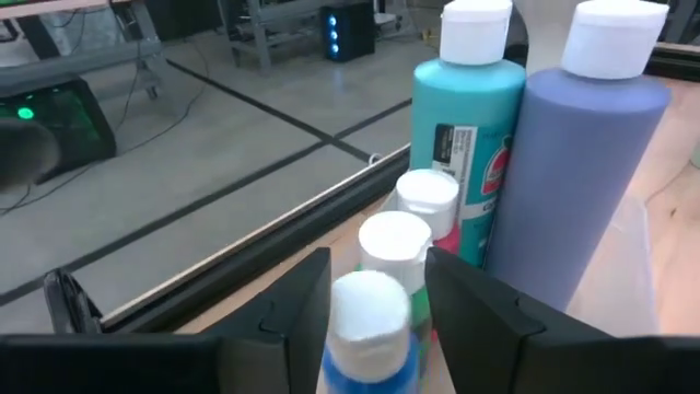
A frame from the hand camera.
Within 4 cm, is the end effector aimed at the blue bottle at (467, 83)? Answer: Nope
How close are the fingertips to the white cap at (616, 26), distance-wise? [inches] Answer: Approximately 4.4 in
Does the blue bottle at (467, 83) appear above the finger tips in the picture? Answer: Yep
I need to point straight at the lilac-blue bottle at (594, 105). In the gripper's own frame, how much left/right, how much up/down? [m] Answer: Right: 0.077 m and up: 0.044 m
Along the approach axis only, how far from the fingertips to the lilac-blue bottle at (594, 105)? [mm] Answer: Approximately 35 mm
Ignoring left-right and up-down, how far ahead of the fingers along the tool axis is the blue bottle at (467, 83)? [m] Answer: Approximately 0.058 m
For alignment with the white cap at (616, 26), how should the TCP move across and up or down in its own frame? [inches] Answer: Right: 3.1 in and up: 2.8 in
